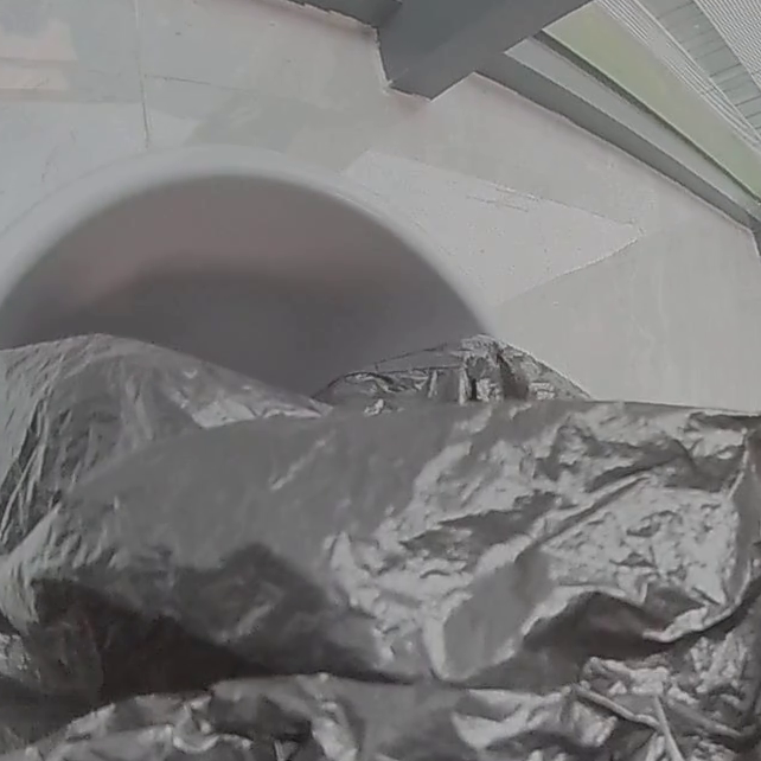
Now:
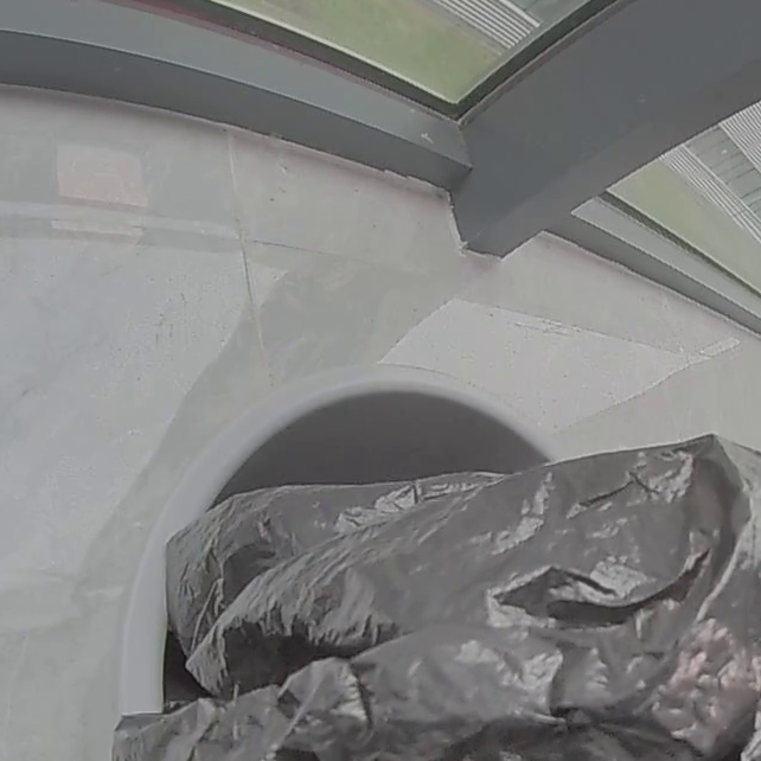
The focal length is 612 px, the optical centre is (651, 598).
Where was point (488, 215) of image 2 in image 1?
[416, 51]
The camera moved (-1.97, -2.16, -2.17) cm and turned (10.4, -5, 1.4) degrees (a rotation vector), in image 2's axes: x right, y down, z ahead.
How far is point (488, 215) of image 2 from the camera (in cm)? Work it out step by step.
Same point in image 1: (416, 51)
Lens distortion: too large to triangulate
Depth: about 50.4 cm
